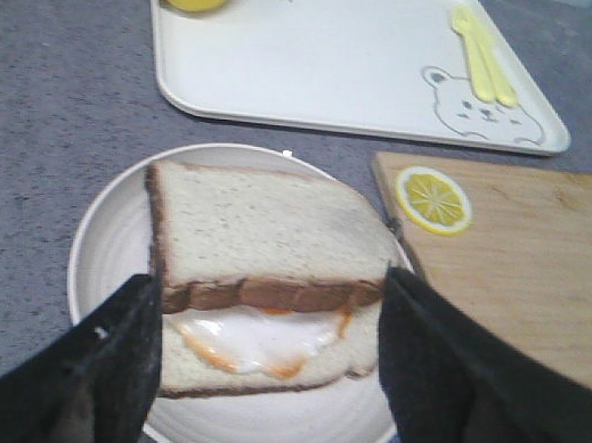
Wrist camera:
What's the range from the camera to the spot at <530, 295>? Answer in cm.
roughly 38.5 cm
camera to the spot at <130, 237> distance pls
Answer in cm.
roughly 32.1 cm
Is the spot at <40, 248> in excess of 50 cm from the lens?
no
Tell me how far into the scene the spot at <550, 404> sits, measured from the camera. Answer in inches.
roughly 2.9 in
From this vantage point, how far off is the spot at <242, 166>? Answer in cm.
roughly 36.7 cm
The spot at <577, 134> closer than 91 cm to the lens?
yes
